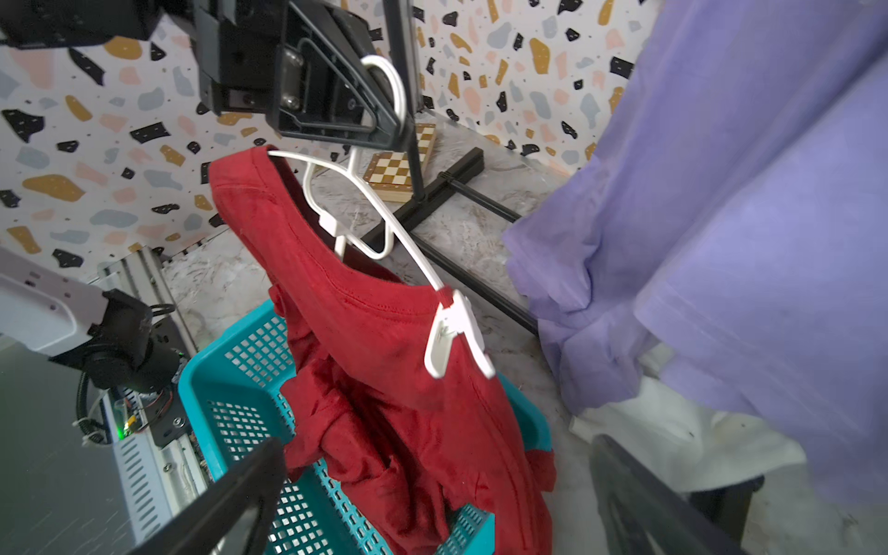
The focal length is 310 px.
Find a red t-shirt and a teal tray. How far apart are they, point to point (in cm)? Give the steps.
Red t-shirt: at (417, 440), depth ≈ 34.0 cm
Teal tray: at (238, 411), depth ≈ 38.6 cm
Difference across the image ≈ 22.6 cm
Depth difference = 38.6 − 34.0 = 4.6 cm
Distance = √(difference across the image² + depth difference²) = √(22.6² + 4.6²) = 23.1 cm
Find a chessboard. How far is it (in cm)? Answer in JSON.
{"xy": [386, 174], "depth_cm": 66.8}
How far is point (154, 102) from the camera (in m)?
0.54
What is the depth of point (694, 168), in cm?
26.7
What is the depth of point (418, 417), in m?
0.34
